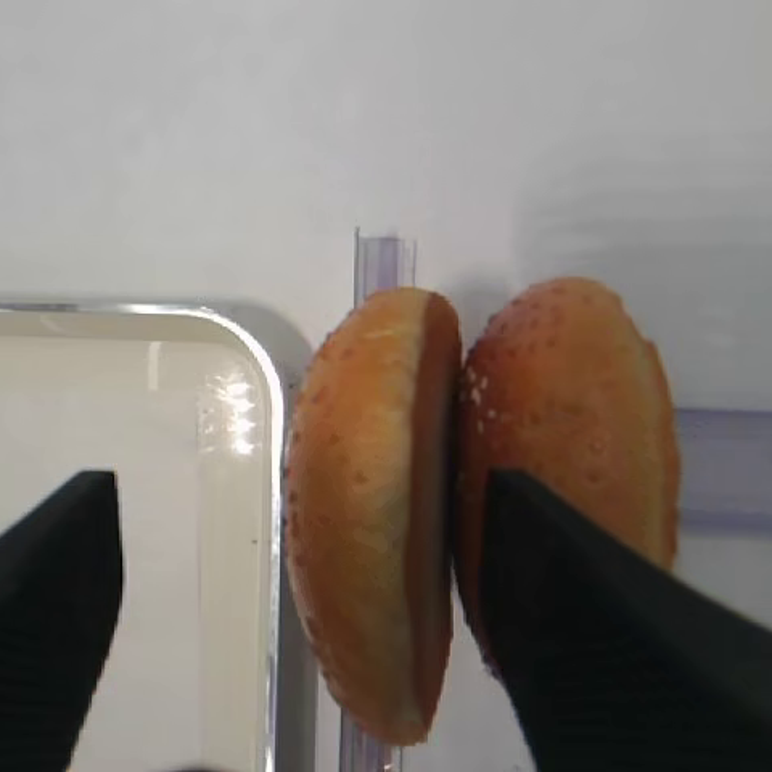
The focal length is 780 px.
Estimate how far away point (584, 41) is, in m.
0.223
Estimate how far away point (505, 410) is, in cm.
15.3
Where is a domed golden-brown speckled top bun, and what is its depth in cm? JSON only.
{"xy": [373, 414], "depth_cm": 13.5}
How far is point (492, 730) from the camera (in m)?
0.234
